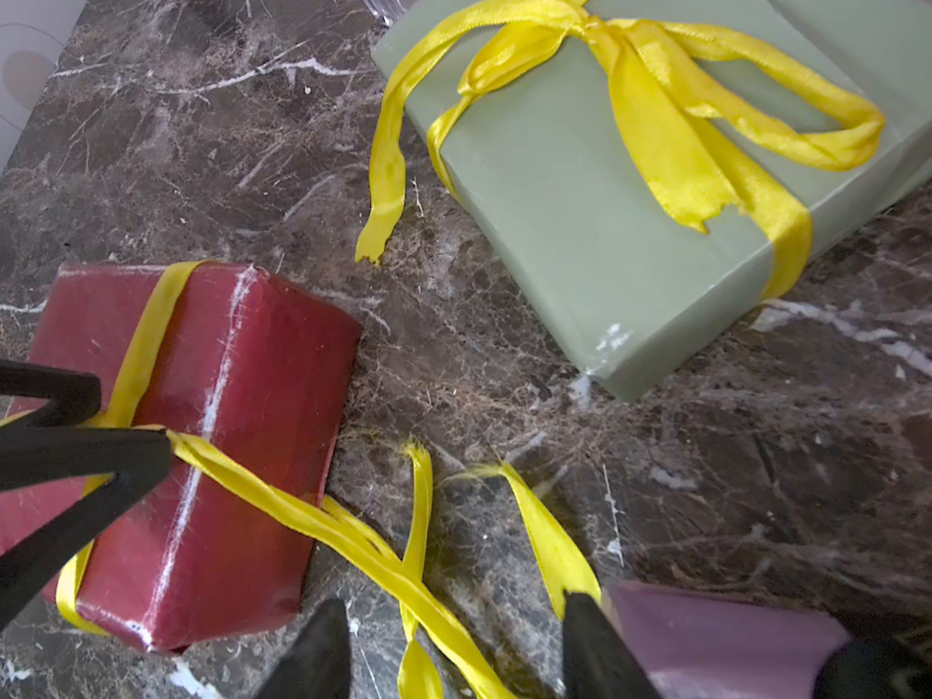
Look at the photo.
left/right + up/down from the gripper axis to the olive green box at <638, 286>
Right 5.4 cm and up 3.8 cm
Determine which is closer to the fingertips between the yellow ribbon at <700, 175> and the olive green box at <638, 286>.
The olive green box
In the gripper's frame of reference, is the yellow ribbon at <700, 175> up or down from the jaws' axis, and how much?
Up 6.6 cm
